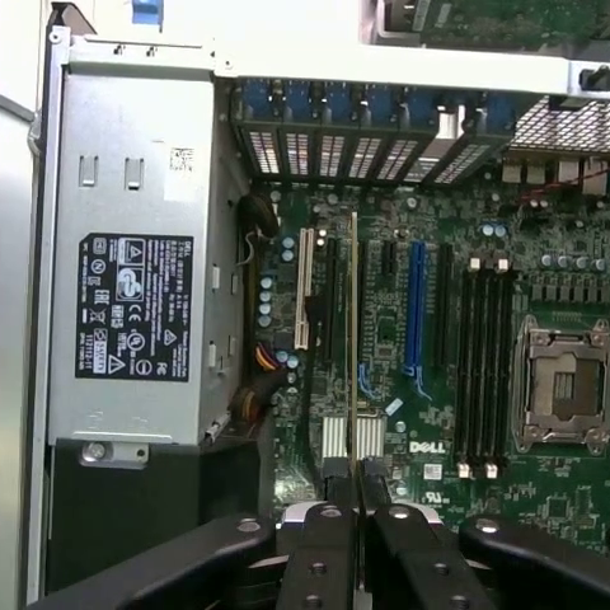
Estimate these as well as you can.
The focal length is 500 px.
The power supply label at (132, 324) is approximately 1.9 inches in width.
